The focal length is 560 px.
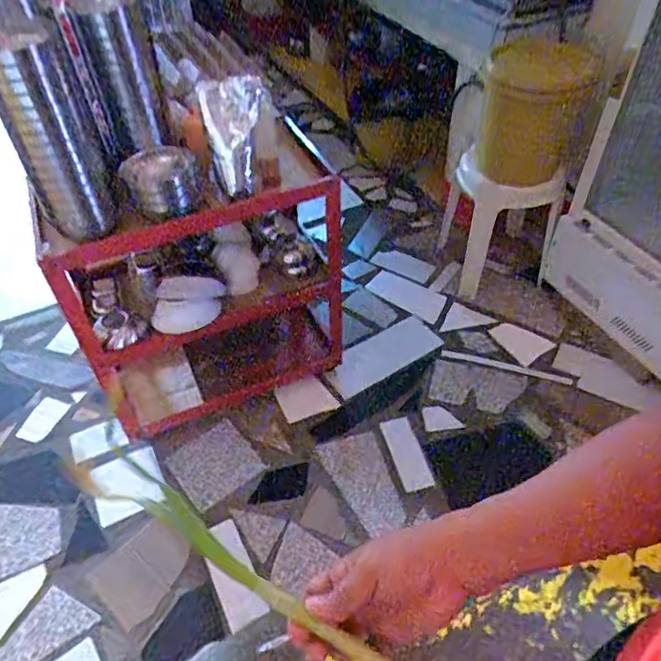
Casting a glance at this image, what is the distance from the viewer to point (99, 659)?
4.090ft

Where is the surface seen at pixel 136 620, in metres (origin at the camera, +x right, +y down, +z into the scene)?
(-0.453, 0.676, 1.304)

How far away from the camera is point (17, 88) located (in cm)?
96.1

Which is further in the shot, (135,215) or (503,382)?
(503,382)

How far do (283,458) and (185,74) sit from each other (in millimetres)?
1085

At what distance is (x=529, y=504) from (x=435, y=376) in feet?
1.64

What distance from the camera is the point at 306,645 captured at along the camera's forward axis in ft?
4.20

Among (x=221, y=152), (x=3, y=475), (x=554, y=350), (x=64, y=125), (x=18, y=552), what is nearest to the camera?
(x=64, y=125)

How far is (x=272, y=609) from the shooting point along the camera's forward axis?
1329 mm

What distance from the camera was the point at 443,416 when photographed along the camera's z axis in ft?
5.51

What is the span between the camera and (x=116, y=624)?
51.34 inches

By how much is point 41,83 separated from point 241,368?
0.88 m

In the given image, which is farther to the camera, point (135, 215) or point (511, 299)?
point (511, 299)

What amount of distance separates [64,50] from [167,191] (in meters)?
0.30

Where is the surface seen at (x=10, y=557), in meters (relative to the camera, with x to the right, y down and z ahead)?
(-0.810, 0.575, 1.418)

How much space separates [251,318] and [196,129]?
0.52 meters

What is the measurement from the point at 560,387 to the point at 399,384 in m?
0.49

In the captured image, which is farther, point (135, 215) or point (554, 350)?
point (554, 350)

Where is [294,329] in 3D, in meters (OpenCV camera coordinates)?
(-0.105, -0.003, 1.657)

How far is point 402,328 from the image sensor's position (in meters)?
1.91

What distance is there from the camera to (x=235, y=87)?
110.5 cm

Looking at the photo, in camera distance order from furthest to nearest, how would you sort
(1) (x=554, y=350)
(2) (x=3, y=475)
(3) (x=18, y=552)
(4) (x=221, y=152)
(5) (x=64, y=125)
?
1. (1) (x=554, y=350)
2. (2) (x=3, y=475)
3. (3) (x=18, y=552)
4. (4) (x=221, y=152)
5. (5) (x=64, y=125)

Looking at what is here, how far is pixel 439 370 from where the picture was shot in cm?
171.3
